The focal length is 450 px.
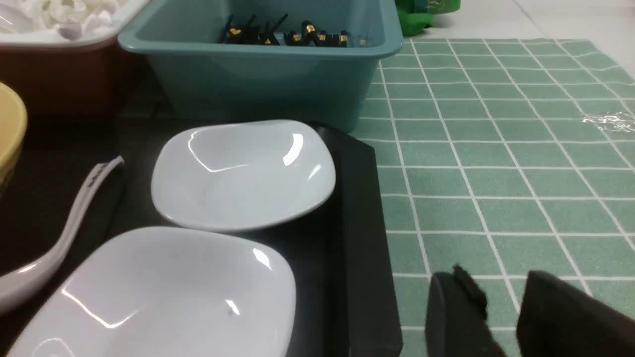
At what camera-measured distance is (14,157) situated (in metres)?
0.262

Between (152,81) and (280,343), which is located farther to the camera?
(152,81)

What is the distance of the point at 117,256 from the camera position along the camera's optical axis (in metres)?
0.261

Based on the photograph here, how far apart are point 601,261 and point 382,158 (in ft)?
0.592

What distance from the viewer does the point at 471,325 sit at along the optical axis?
86 mm

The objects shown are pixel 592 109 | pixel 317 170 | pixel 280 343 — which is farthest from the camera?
pixel 592 109

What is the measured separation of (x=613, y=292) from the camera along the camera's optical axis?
0.941 ft

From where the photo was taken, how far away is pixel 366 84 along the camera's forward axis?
392mm

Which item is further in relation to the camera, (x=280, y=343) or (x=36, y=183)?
(x=36, y=183)

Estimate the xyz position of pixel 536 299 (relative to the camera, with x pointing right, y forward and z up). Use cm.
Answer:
(4.6, 9.9, -2.5)

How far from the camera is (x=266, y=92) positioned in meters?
0.396

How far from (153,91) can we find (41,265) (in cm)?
24.8

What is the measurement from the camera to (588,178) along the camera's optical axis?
377 millimetres

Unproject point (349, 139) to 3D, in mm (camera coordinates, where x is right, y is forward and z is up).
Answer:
(18, 368, 39)

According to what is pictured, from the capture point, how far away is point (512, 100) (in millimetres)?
479

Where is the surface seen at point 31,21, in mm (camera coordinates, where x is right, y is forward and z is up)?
(-291, 444, 163)

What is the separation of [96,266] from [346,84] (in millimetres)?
236

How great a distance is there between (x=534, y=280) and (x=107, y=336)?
22.6 cm

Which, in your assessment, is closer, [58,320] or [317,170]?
[58,320]

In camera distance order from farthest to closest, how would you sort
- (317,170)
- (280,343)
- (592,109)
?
(592,109)
(317,170)
(280,343)

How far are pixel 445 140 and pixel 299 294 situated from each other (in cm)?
21.9

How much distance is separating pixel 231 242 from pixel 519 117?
1.075ft

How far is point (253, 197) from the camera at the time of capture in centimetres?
34.3
